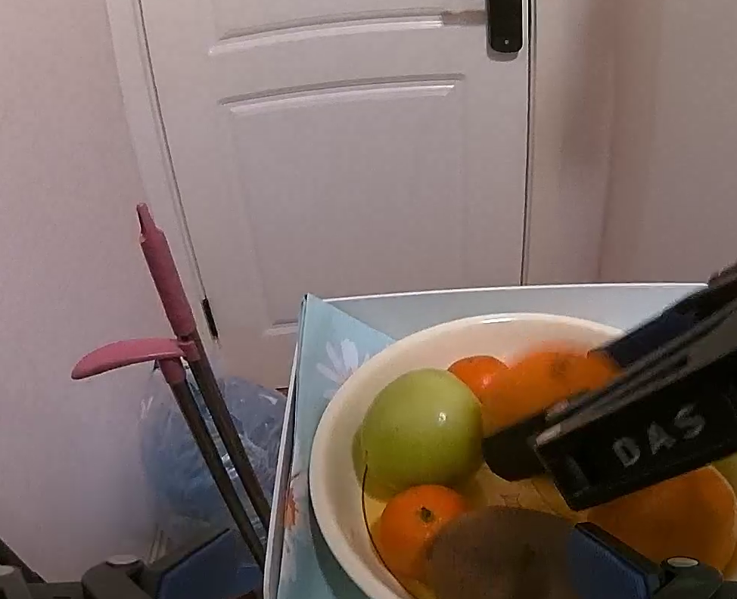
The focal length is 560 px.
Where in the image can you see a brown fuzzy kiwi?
[506, 584]

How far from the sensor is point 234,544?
4.91 inches

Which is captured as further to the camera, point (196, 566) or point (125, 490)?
point (125, 490)

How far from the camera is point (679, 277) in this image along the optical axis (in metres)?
0.890

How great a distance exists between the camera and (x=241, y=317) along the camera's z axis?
4.464ft

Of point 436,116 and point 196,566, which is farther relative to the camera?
point 436,116

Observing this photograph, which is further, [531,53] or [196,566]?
[531,53]

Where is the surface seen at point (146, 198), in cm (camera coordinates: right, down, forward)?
(-48.5, -23.6, 117.1)

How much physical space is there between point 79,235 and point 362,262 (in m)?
0.629

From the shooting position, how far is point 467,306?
32.4 centimetres

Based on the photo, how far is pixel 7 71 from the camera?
0.659 m

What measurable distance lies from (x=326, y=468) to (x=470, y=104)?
1.016m

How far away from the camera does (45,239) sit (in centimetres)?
78.1

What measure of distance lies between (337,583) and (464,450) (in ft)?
0.242

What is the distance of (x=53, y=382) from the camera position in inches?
30.10

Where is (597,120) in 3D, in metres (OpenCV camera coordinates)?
(0.475, -0.400, 1.102)

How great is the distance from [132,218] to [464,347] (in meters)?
0.983

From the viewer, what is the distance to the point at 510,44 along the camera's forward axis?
101.5 cm
